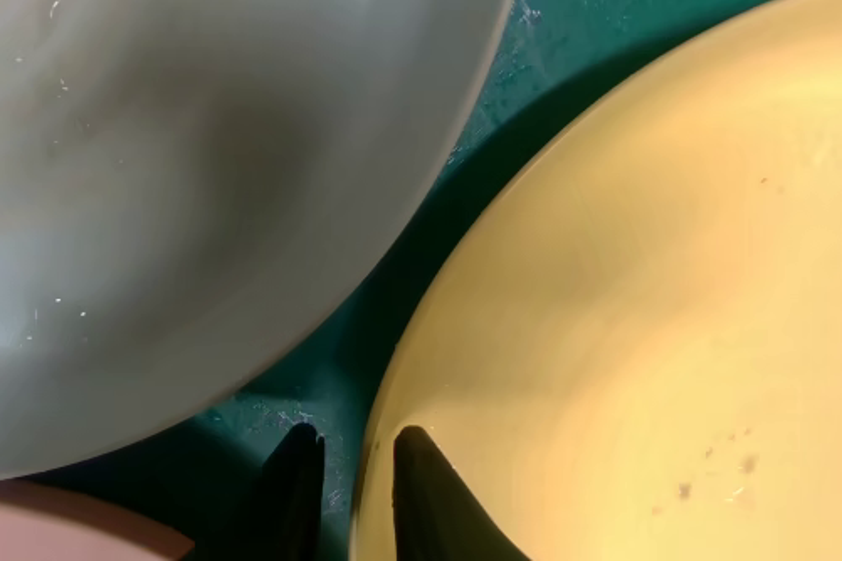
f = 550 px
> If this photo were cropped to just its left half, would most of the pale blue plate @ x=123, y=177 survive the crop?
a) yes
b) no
a)
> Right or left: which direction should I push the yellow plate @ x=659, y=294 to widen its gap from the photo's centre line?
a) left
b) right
b)
